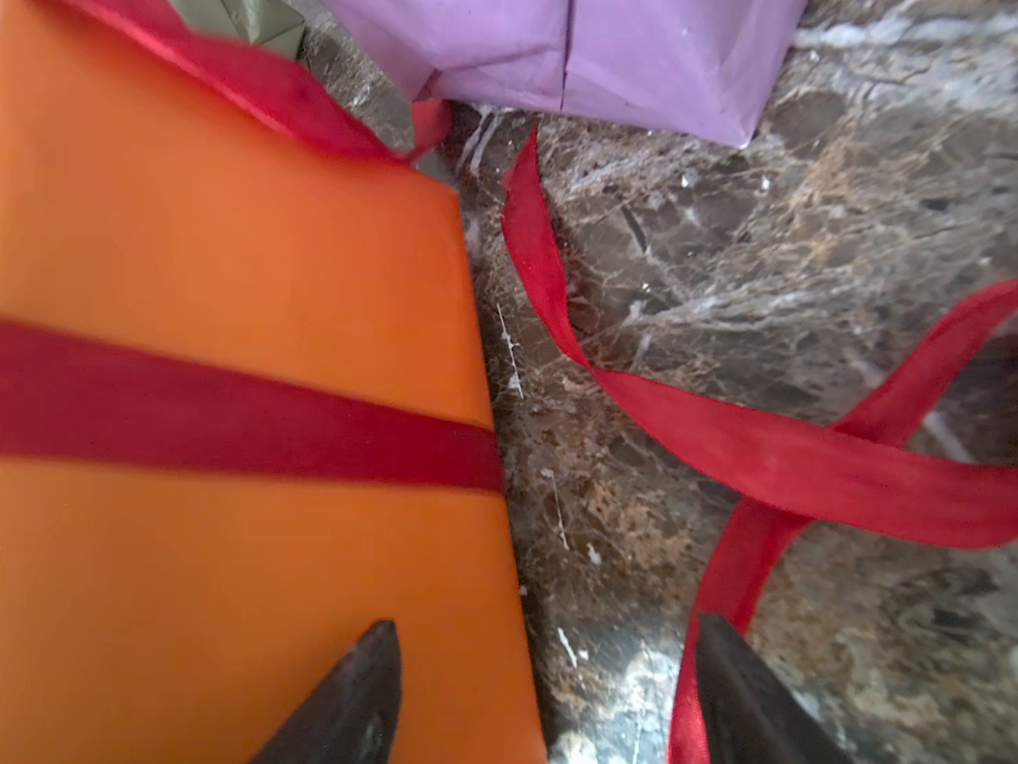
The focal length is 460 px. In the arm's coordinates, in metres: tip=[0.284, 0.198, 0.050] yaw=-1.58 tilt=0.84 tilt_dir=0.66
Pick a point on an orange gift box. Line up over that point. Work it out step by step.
Orange gift box: at (141, 609)
Going straight down, the gripper lands at: (632, 594)
Gap right in the image ≈ -0.044 m
Gap up in the image ≈ 0.011 m (measured in the arm's xy plane; from this camera angle, the point appears below the landing spot)
Image right, in the arm's axes = (cos(yaw), sin(yaw)) = (cos(-1.58), sin(-1.58)) = (-0.009, -1.000)
Image up, in the arm's axes = (-sin(yaw), cos(yaw)) = (1.000, -0.009)
Move = gap right * image right + gap up * image up = -0.044 * (-0.009, -1.000) + 0.011 * (1.000, -0.009) = (0.011, 0.044) m
Target = tip + move = (0.284, 0.198) + (0.011, 0.044) = (0.295, 0.242) m
Distance to move = sqrt(0.011^2 + 0.044^2) = 0.045 m
Lined up before moving (within 0.02 m)? 0.045 >= 0.02, so no
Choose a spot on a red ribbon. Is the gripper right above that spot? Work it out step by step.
Red ribbon: at (843, 475)
Going straight down, the gripper lands at: (632, 594)
Gap right in the image ≈ 0.053 m
Gap up in the image ≈ 0.032 m
Image right, in the arm's axes = (cos(yaw), sin(yaw)) = (cos(-1.58), sin(-1.58)) = (-0.009, -1.000)
Image up, in the arm's axes = (-sin(yaw), cos(yaw)) = (1.000, -0.009)
Move = gap right * image right + gap up * image up = 0.053 * (-0.009, -1.000) + 0.032 * (1.000, -0.009) = (0.032, -0.053) m
Target = tip + move = (0.284, 0.198) + (0.032, -0.053) = (0.316, 0.145) m
Distance to move = sqrt(0.032^2 + (-0.053)^2) = 0.062 m
Lined up (within 0.02 m)? 0.062 >= 0.02, so no
